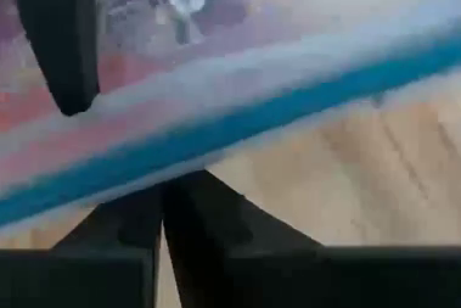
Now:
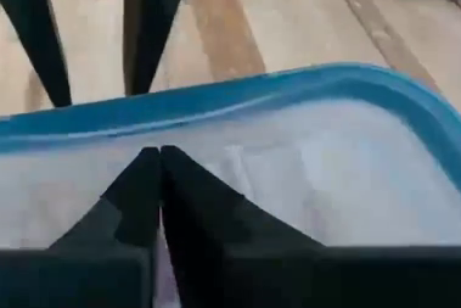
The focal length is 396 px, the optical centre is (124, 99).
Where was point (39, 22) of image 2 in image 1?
moved
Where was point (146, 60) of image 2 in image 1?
moved
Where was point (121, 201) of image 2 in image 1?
on the gripper
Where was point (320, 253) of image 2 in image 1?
on the gripper
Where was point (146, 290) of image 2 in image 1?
on the gripper
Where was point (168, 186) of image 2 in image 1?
on the gripper
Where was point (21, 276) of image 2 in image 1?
on the gripper
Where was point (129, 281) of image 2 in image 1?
on the gripper
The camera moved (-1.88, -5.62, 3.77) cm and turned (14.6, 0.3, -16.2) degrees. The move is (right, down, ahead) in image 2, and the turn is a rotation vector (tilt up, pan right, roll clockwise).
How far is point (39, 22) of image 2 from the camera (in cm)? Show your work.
In image 1: it moved, so can't triangulate
Depth by eye ≈ 9.3 cm
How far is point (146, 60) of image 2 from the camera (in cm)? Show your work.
In image 1: it moved, so can't triangulate
Depth by eye ≈ 10.9 cm
